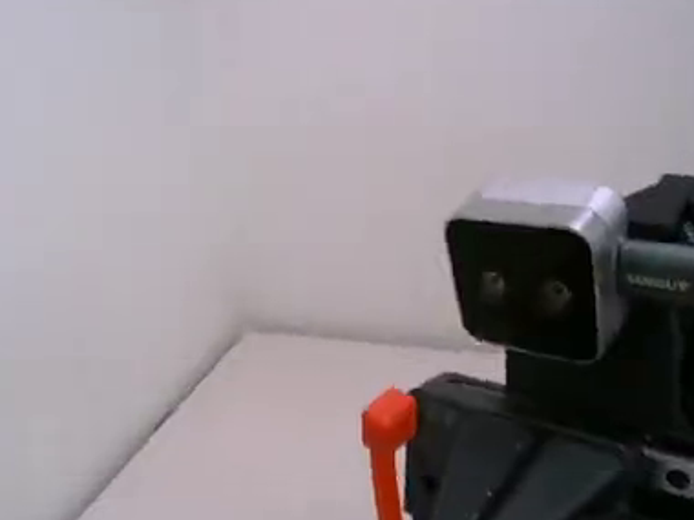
the spot at pixel (x=70, y=400)-the spot at pixel (x=324, y=327) closer to camera: The spot at pixel (x=70, y=400).
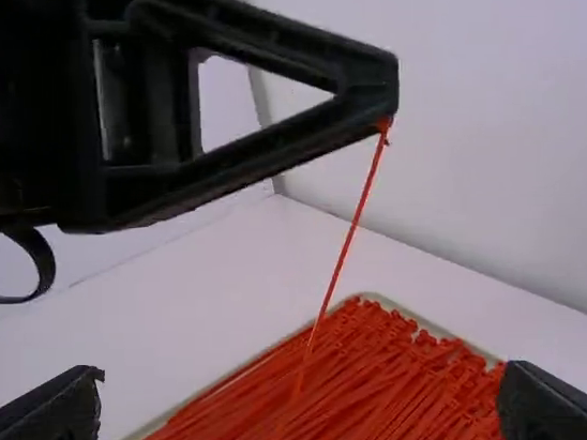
the tray at (x=376, y=296)-the spot at pixel (x=404, y=379) closer to camera: The spot at pixel (x=404, y=379).
